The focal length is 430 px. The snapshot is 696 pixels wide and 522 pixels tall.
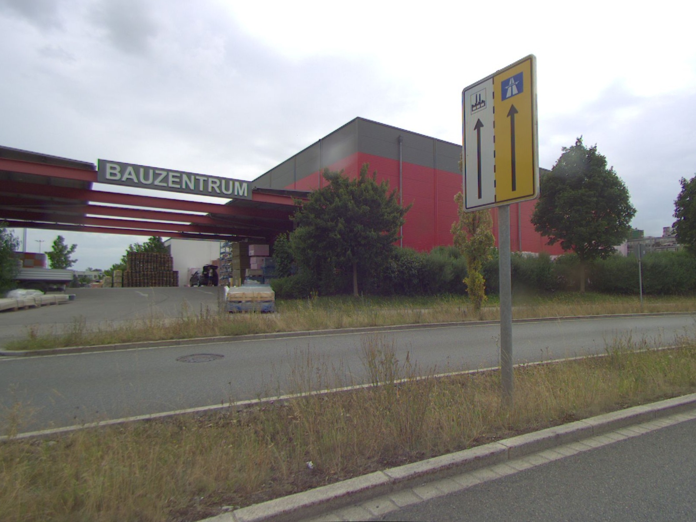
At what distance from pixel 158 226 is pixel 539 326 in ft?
110

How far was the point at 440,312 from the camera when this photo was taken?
1243 cm

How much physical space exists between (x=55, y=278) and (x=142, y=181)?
5.83 meters

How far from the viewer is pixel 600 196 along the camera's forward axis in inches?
918

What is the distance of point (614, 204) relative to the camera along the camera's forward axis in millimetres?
23491

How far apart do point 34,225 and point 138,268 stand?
55.0 ft

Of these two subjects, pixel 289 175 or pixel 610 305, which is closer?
pixel 610 305

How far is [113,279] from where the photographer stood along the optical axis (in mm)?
54721

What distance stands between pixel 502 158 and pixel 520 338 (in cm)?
554

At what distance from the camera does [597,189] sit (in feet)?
79.0

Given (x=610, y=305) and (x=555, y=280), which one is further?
(x=555, y=280)

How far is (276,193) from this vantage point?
26221 mm

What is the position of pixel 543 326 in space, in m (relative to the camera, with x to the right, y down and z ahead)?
(5.36, 1.71, 11.39)

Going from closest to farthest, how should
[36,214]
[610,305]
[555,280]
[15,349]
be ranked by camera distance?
[15,349]
[610,305]
[555,280]
[36,214]

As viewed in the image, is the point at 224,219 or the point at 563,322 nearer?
the point at 563,322

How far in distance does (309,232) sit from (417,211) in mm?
13821

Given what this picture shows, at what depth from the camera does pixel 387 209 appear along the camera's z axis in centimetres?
1937

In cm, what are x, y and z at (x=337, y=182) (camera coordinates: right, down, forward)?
(-44, -354, 2026)

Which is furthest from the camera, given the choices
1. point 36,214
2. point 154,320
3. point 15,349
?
point 36,214

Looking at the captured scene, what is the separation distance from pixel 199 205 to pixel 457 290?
1741 cm

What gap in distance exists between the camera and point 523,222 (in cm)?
3872

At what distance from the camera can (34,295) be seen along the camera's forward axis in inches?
679

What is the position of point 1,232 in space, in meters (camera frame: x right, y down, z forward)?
(-13.84, -1.08, 18.19)
